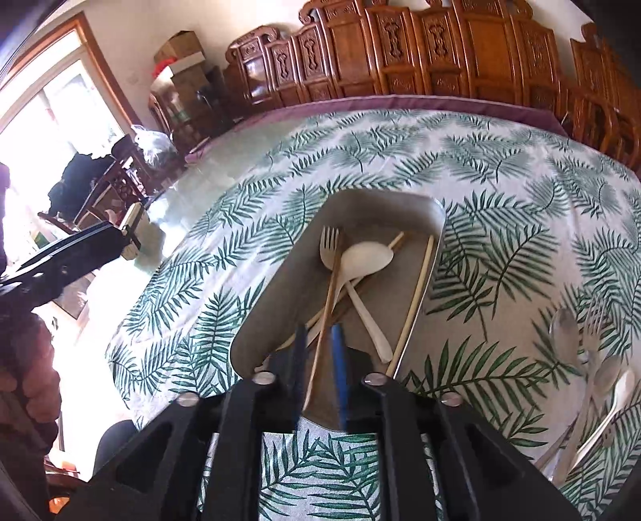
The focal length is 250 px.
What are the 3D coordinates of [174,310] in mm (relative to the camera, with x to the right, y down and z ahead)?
(-206, 57, 304)

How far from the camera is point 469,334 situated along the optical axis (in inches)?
6.87

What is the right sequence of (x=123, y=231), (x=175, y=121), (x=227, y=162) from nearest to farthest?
(x=123, y=231) → (x=227, y=162) → (x=175, y=121)

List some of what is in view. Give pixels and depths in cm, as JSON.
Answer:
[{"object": "tray", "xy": [280, 305], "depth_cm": 21.5}, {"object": "fork", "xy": [329, 250], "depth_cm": 24.7}, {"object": "worktop", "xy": [500, 168], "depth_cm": 27.6}, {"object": "spoon", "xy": [367, 260], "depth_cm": 22.0}]

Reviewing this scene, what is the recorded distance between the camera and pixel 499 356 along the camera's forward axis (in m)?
0.153

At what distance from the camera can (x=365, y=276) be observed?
241 mm

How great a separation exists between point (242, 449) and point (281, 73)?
5.594 ft

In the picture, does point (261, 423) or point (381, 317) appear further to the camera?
point (381, 317)

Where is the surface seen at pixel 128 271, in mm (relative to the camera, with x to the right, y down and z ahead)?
(-434, 3, 440)

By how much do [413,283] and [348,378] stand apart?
0.524 feet

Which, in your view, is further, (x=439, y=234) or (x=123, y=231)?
(x=123, y=231)

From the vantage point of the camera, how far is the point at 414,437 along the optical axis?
2.06 inches

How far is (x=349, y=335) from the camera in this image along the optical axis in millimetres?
210

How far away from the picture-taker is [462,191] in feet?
0.892

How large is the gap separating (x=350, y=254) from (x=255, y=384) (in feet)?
0.570

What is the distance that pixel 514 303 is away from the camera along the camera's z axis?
0.172 metres

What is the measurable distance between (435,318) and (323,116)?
2.083 feet

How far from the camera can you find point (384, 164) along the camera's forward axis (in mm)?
358
